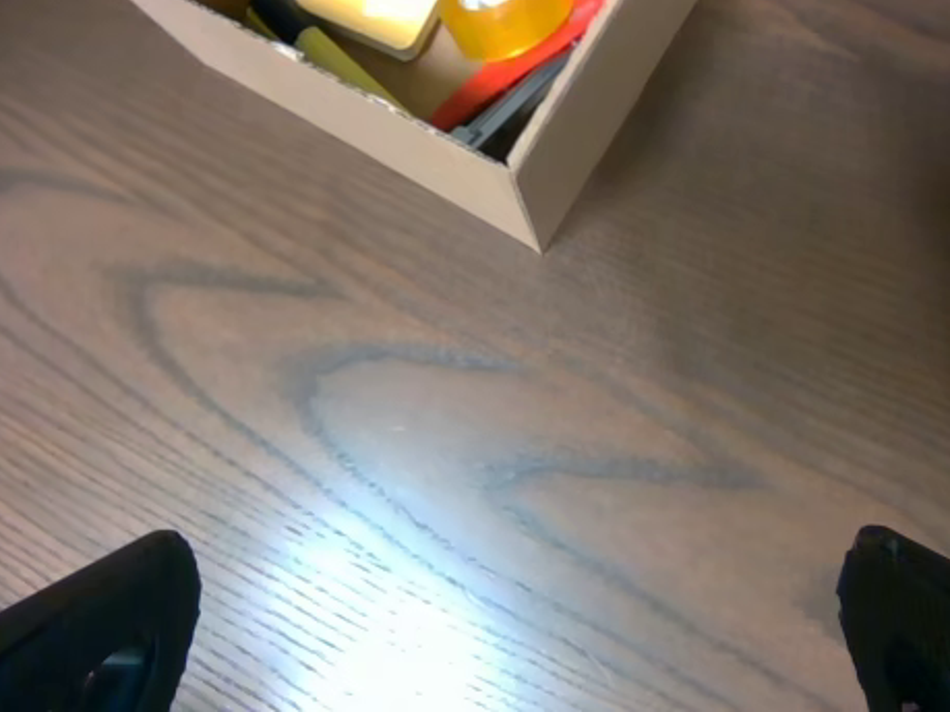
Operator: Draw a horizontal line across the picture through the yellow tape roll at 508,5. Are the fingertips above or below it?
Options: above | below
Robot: below
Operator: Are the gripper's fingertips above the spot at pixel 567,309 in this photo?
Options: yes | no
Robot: no
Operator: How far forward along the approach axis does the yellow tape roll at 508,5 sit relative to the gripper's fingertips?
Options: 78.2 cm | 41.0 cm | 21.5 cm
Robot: 21.5 cm
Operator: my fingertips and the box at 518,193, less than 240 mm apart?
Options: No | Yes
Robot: Yes
